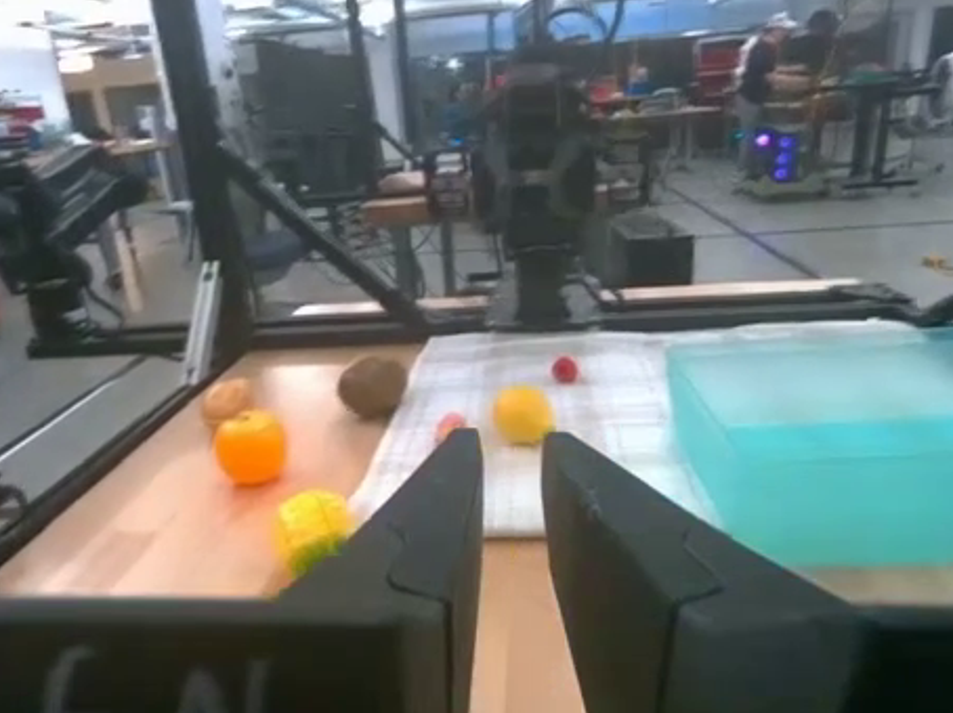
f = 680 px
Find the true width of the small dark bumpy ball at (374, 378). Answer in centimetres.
5.9 cm

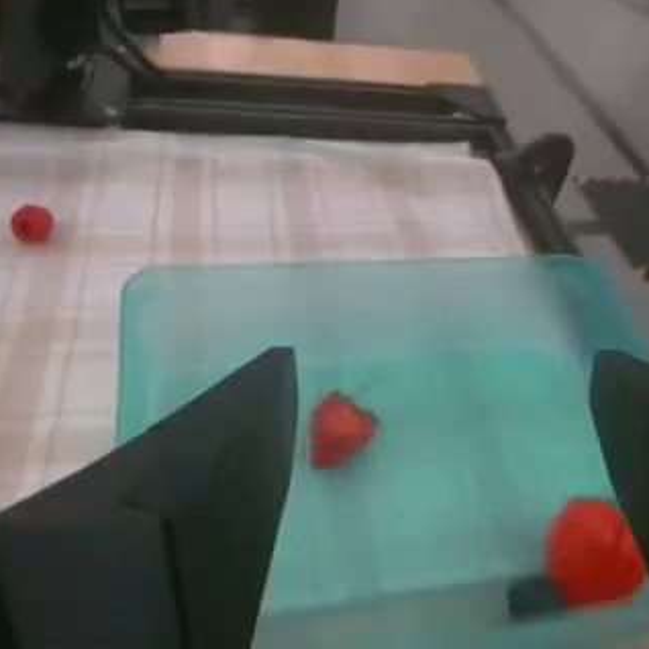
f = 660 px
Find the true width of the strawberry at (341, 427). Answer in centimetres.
2.7 cm

